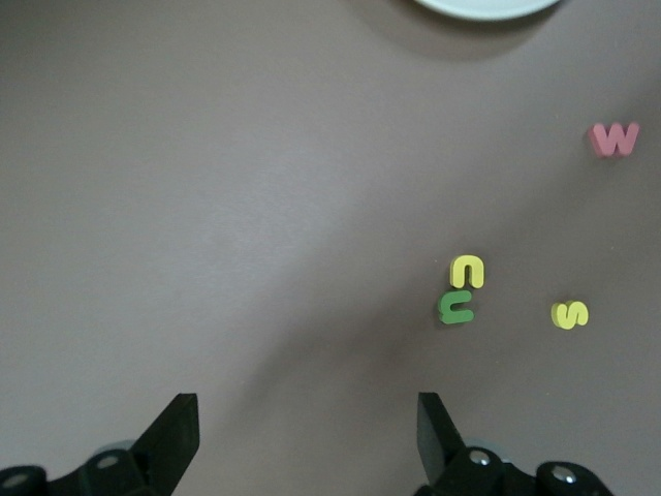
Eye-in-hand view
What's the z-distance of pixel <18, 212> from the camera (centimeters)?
The camera is 28.3 centimeters from pixel <18, 212>.
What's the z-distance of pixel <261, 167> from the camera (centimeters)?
The camera is 29.2 centimeters from pixel <261, 167>.
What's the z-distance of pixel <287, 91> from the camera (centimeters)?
The camera is 29.3 centimeters from pixel <287, 91>.
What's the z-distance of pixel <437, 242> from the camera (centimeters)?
The camera is 29.9 centimeters from pixel <437, 242>.
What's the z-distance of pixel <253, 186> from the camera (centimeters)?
The camera is 29.2 centimeters from pixel <253, 186>.
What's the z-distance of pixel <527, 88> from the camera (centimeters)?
The camera is 30.2 centimeters from pixel <527, 88>.
